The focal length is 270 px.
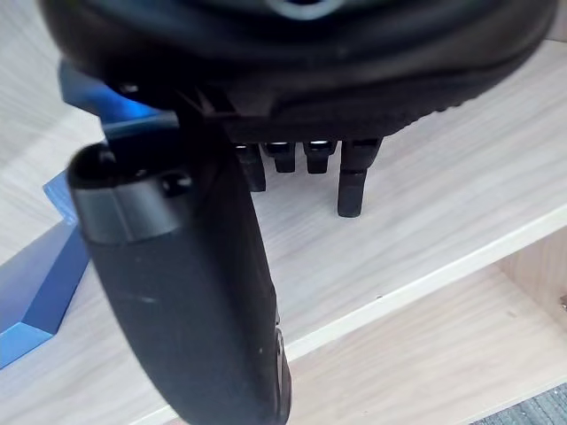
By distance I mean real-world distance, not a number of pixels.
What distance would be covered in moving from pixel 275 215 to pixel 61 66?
0.413 ft

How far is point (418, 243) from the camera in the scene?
119mm

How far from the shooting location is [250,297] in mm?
61

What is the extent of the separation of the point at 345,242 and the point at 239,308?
88 millimetres

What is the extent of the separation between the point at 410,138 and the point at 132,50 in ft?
0.49

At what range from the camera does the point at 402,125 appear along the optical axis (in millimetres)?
66

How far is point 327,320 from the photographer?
0.374 feet

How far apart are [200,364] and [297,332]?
0.224ft

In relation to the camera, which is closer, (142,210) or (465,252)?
(142,210)

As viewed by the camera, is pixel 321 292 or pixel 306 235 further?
pixel 306 235

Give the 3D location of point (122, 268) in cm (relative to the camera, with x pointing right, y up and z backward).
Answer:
(-2.9, -0.9, -4.7)

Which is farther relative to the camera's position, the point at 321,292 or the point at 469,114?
the point at 469,114

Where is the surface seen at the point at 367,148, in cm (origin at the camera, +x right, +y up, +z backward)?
(3.0, 2.6, -10.4)

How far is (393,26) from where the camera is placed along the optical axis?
0.04 m

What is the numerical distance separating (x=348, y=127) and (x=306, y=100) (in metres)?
0.02

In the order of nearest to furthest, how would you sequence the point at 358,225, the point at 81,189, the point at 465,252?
the point at 81,189
the point at 465,252
the point at 358,225

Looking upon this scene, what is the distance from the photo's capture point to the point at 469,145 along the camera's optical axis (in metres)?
0.14

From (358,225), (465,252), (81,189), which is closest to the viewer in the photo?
(81,189)

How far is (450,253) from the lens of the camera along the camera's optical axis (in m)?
0.11

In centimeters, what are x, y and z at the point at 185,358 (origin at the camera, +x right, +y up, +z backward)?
(-2.1, -2.9, -5.5)

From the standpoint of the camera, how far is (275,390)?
73mm

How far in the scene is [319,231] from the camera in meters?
0.15

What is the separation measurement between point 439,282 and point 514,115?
99mm
